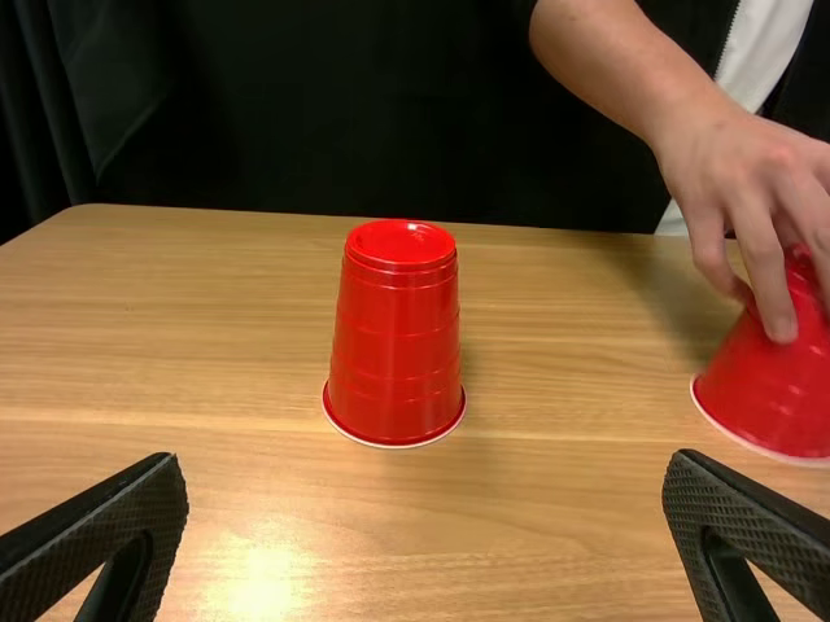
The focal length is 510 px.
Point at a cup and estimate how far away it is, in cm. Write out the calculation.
Pixel: (393, 394)
Edge pixels: (394, 220), (394, 446)
Apparent size = 446 - 220 = 226 px
Physical size ≈ 13.2 cm
Depth = focal length × physical size / apparent size = 510 × 13.2 / 226 = 29.8 cm
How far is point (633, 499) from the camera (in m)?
0.28
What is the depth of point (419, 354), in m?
0.28
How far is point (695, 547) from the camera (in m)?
0.07
